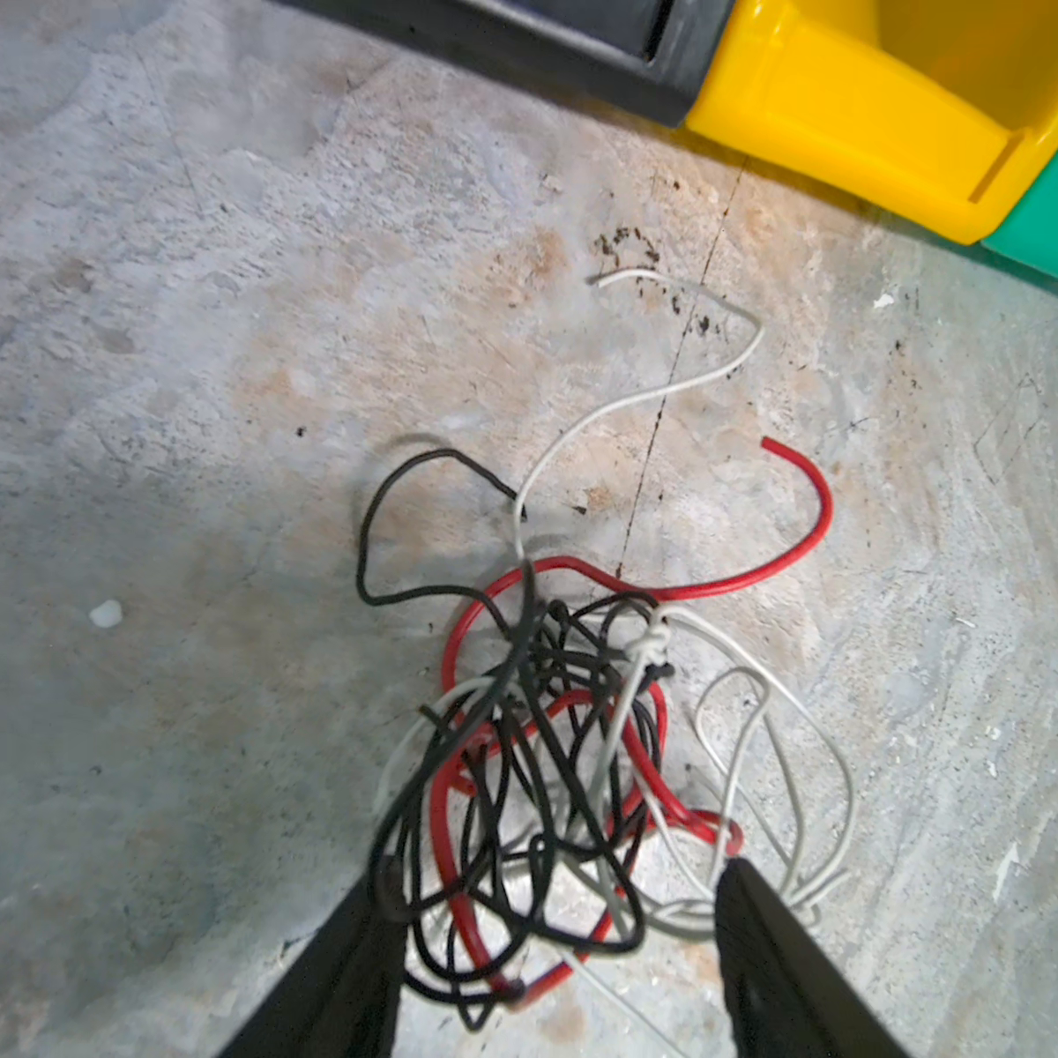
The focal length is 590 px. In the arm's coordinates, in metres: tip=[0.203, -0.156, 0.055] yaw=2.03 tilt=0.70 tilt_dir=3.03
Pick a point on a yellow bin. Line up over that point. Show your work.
Yellow bin: pixel (915, 100)
Spot straight below the gripper: (489, 824)
Offset right in the image ≈ 0.120 m
Offset up in the image ≈ 0.177 m
Image right, in the arm's axes = (cos(yaw), sin(yaw)) = (cos(2.03), sin(2.03)) = (-0.443, 0.896)
Image up, in the arm's axes = (-sin(yaw), cos(yaw)) = (-0.896, -0.443)
Move = offset right × image right + offset up × image up = 0.120 × (-0.443, 0.896) + 0.177 × (-0.896, -0.443) = (-0.212, 0.029) m
Target = tip + move = (0.203, -0.156) + (-0.212, 0.029) = (-0.009, -0.127) m
Length of the move = √((-0.212)² + 0.029²) = 0.214 m
Already lined up (within 0.02 m)? 0.214 ≥ 0.02, so no
